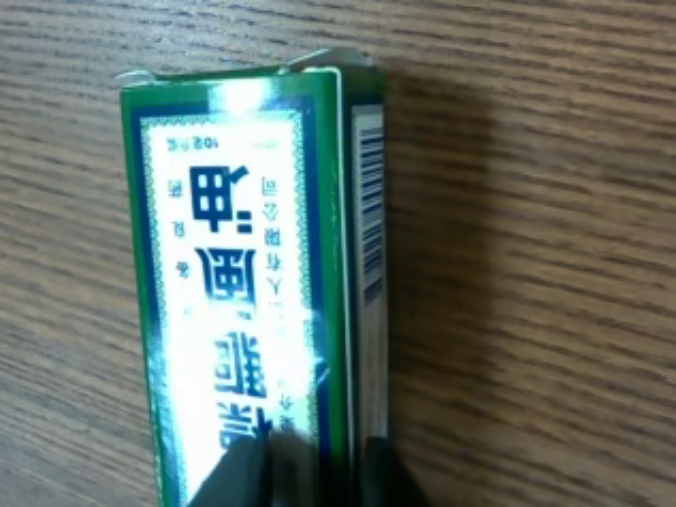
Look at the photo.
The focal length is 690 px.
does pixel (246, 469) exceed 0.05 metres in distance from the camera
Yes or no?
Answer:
Yes
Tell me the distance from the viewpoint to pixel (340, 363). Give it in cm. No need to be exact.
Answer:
9 centimetres
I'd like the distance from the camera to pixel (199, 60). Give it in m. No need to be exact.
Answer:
0.11 metres
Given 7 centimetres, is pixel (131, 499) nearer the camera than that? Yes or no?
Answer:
No
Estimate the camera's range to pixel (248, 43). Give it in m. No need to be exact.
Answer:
0.11 metres
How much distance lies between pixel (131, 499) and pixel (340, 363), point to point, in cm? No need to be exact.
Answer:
8 centimetres
